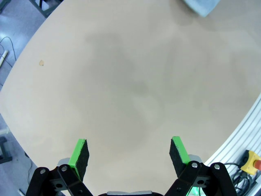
Looking through the camera, the spot at <237, 97> is about three hundred five millimetres away.
From the lens, the spot at <135, 87> is about three hundred twenty-eight millimetres away.
The spot at <24, 54> and the spot at <135, 48> sit about three hundred thirty-five millimetres from each other.
Looking through the camera, the spot at <102, 90> is about three hundred thirty-six millimetres away.
The z-distance from the camera to the spot at <24, 54> is three hundred fifty-six millimetres.
The spot at <237, 97> and the spot at <108, 113> sit about three hundred twenty-four millimetres from each other.
The camera is separated from the spot at <10, 117> by three hundred seventy-one millimetres.
The Euclidean distance from the spot at <135, 87> to the spot at <10, 117> measures four hundred seventeen millimetres.
